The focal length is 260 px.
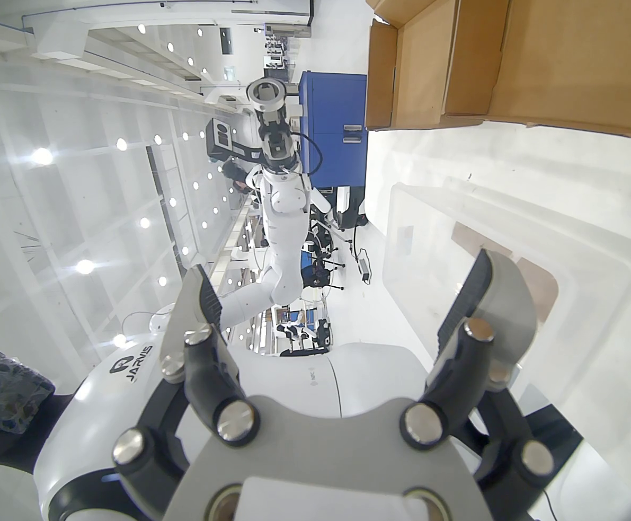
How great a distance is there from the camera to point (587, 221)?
216mm

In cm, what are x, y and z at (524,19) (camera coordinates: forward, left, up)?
(23.5, -23.1, 26.5)

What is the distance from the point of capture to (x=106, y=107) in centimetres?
409.5

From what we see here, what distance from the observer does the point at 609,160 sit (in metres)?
0.191

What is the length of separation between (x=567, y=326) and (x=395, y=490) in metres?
0.312

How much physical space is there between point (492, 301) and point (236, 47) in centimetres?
821.8

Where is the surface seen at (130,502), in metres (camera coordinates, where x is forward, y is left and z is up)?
(0.295, 0.224, -0.294)

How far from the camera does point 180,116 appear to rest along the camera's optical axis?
6.195 m

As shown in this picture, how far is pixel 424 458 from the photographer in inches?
2.16

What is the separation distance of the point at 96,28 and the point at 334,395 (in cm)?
582.8

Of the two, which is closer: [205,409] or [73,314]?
[205,409]

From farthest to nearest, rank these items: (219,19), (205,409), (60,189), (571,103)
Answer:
(219,19)
(60,189)
(571,103)
(205,409)

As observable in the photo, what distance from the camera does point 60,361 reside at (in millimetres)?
3301

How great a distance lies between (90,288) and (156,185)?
2.636 meters

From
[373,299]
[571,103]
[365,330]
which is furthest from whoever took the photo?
[365,330]

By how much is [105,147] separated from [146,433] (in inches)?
223.30

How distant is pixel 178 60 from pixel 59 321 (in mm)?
5553

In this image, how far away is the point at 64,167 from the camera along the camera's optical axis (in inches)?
134.57

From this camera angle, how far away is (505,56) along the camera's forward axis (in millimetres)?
267

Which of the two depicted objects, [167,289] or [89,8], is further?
[167,289]

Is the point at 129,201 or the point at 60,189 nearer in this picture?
the point at 60,189

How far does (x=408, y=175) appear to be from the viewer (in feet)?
1.741

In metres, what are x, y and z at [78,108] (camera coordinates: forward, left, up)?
(3.586, 3.615, 2.305)
